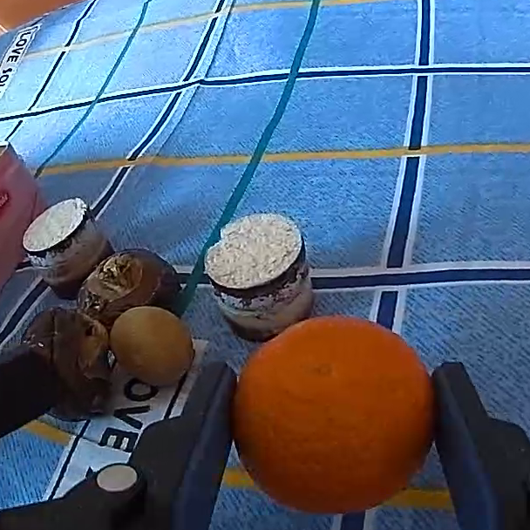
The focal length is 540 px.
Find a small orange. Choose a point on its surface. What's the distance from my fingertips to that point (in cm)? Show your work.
Where the fingertips would meet: pixel (334, 384), depth ≈ 12.9 cm
Small orange: pixel (335, 401), depth ≈ 10.1 cm
Ahead = object depth - fingertip depth = 10.1 - 12.9 = -2.8 cm
Right of the fingertips ≈ 0.0 cm
Down from the fingertips ≈ -0.4 cm
Distance = √(ahead² + right² + down²) = √((-2.8)² + 0.0² + (-0.4)²) = 2.8 cm
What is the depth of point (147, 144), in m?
0.296
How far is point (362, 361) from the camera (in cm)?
10.8
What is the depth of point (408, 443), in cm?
10.1
